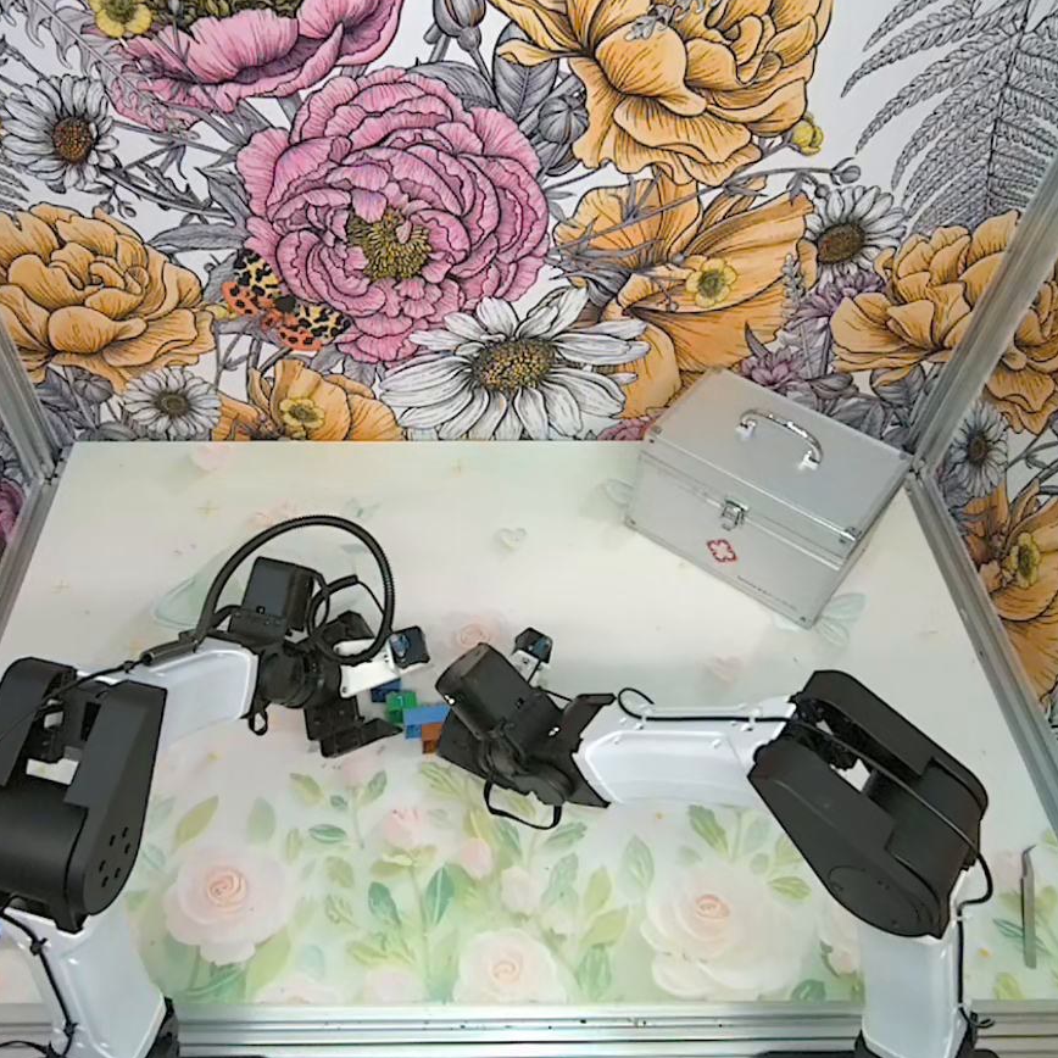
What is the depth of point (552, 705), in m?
0.769
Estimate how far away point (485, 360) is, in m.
1.167
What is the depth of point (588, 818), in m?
0.917
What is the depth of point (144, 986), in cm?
64.8
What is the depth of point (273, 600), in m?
0.806
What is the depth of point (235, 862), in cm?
89.0
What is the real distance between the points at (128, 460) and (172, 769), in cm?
47.8
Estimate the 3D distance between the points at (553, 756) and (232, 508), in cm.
63.0
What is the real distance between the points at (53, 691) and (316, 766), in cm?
45.9
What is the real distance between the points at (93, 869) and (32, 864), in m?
0.032
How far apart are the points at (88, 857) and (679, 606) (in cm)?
76.7
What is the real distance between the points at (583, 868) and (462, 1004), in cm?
16.5
